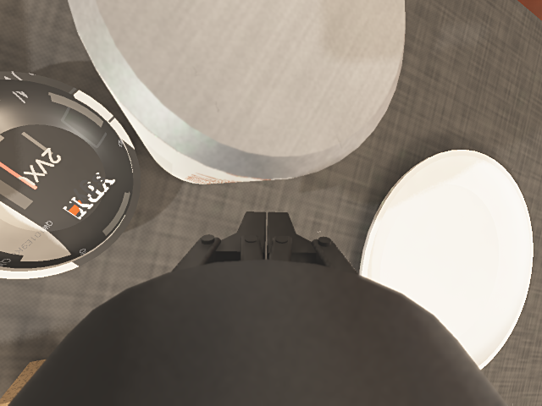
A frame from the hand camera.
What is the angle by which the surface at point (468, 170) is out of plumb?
70 deg
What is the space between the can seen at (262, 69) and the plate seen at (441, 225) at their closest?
9.7 cm
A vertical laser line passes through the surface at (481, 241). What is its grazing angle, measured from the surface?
90 deg
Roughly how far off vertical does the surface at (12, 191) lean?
90 deg
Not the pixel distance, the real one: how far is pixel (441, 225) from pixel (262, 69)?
23.9 cm
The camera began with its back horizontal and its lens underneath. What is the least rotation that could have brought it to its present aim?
20 deg
